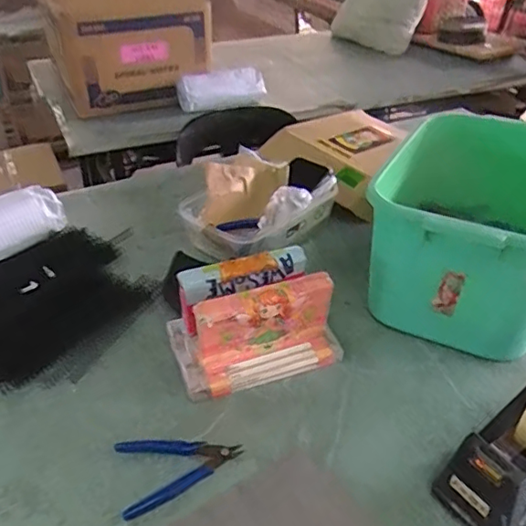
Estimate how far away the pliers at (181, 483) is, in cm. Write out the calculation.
Opposite edges: (122, 518), (241, 446)
Physical span across the view ≈ 13.8 cm
Span in pixels = √((241 − 122)² + (518 − 446)²) = 139 px
Focal length ≈ 550 px
Distance from the camera = focal length × physical span / span in pixels = 550 × 13.8 / 139 = 54.6 cm
